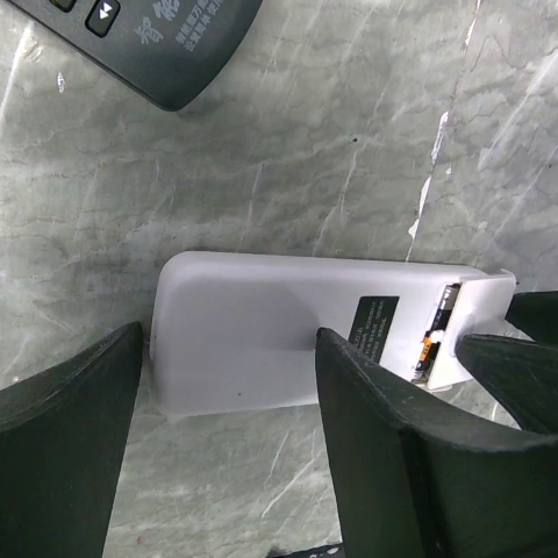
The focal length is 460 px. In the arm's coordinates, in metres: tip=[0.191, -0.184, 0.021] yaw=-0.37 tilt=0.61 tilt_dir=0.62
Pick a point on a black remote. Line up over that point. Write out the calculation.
Black remote: pixel (166, 47)
Going straight down, the gripper lands at: (227, 335)
Offset right in the picture ≈ -0.018 m
Offset up in the picture ≈ 0.083 m
Picture right, in the arm's axes = (cos(yaw), sin(yaw)) = (cos(-0.37), sin(-0.37)) = (0.932, -0.362)
Picture up, in the arm's axes = (-sin(yaw), cos(yaw)) = (0.362, 0.932)
Move = offset right × picture right + offset up × picture up = -0.018 × (0.932, -0.362) + 0.083 × (0.362, 0.932) = (0.013, 0.084) m
New position = tip + move = (0.191, -0.184) + (0.013, 0.084) = (0.204, -0.100) m
Length of the move = √(0.013² + 0.084²) = 0.085 m
Lined up already (within 0.02 m)? 0.085 ≥ 0.02, so no
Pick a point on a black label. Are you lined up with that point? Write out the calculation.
Black label: pixel (376, 313)
Going straight down, the gripper lands at: (227, 335)
Offset right in the picture ≈ 0.051 m
Offset up in the picture ≈ 0.004 m
Picture right, in the arm's axes = (cos(yaw), sin(yaw)) = (cos(-0.37), sin(-0.37)) = (0.932, -0.362)
Picture up, in the arm's axes = (-sin(yaw), cos(yaw)) = (0.362, 0.932)
Move = offset right × picture right + offset up × picture up = 0.051 × (0.932, -0.362) + 0.004 × (0.362, 0.932) = (0.049, -0.015) m
New position = tip + move = (0.191, -0.184) + (0.049, -0.015) = (0.240, -0.199) m
Length of the move = √(0.049² + (-0.015)²) = 0.051 m
Lined up (within 0.02 m)? 0.051 ≥ 0.02, so no
